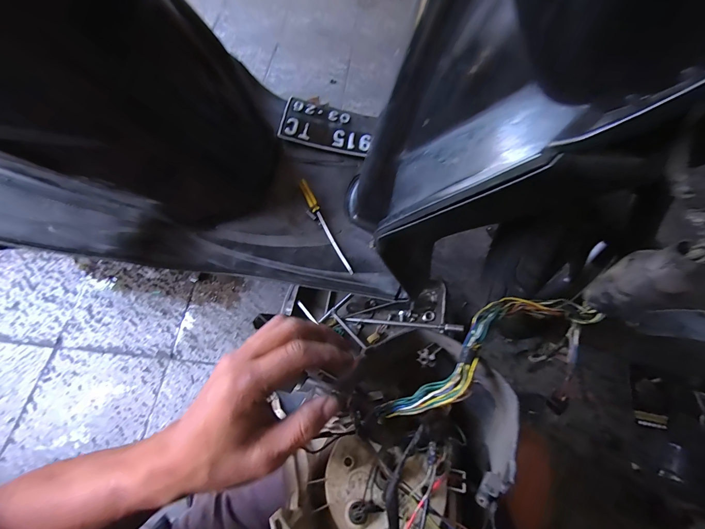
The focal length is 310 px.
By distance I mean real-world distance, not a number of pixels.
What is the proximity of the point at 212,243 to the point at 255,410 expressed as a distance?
1.058 ft

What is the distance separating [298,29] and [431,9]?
47.56 inches

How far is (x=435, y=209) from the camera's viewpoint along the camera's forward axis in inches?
10.45

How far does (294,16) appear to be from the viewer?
1246 mm

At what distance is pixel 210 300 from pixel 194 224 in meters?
0.269

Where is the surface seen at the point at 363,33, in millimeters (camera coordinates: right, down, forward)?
(43, -867, 1180)

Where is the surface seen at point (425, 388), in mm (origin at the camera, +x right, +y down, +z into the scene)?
(56, 96, 243)

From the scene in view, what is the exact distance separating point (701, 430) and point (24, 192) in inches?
43.56

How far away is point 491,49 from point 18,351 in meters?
1.081

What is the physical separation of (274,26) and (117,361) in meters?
1.294

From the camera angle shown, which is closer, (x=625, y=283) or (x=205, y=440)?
(x=205, y=440)

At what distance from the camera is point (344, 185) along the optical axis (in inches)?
22.00

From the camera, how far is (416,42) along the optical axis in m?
0.286

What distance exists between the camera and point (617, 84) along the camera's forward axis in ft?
0.587

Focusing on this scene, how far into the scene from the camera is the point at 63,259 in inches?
32.88

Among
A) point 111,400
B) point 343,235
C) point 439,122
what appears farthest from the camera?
point 111,400

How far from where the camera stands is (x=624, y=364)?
620 mm

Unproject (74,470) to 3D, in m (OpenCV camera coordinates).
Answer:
(-0.223, 0.166, 0.253)

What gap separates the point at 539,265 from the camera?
0.393 metres

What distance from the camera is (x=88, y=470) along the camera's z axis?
0.247 metres

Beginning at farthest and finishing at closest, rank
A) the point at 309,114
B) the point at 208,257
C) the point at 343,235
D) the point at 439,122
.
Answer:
the point at 309,114, the point at 343,235, the point at 208,257, the point at 439,122

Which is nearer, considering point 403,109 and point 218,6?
point 403,109

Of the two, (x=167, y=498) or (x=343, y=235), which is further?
(x=343, y=235)
